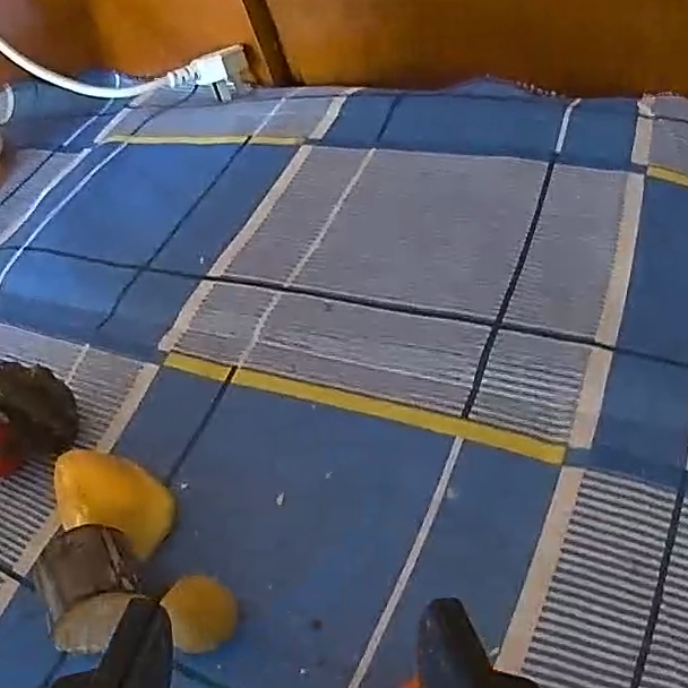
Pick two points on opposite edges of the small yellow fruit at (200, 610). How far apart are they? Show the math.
Real span ≈ 2.3 cm
Edges: (190, 576), (212, 649)
Span in the image = sqrt((212 - 190)^2 + (649 - 576)^2) = 76 px
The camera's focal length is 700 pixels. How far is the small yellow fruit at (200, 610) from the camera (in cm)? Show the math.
Depth = focal length * real span / span in the image = 700 * 2.3 / 76 = 21.2 cm
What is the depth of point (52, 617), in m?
0.203
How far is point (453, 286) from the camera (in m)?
0.269
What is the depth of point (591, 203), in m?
0.273
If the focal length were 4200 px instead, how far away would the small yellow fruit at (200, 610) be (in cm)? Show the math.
Depth = focal length * real span / span in the image = 4200 * 2.3 / 76 = 127.1 cm
